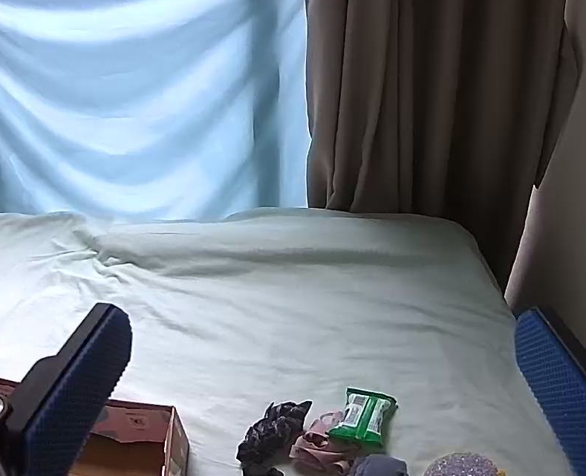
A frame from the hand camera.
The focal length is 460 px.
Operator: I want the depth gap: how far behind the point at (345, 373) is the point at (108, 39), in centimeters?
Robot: Roughly 29.2 centimetres farther from the camera.
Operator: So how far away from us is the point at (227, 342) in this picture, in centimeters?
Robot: The camera is 71.3 centimetres from the point at (227, 342).
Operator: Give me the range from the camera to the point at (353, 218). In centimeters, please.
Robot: Somewhere near 90.2 centimetres.
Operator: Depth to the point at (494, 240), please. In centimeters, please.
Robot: 100.2 centimetres from the camera.
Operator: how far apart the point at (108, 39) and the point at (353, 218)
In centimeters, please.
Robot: Estimated: 71.0 centimetres.
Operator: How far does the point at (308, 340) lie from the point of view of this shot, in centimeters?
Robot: The depth is 71.0 centimetres.
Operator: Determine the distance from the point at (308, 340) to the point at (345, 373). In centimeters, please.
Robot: Just about 8.6 centimetres.
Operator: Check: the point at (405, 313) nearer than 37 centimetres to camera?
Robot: No.
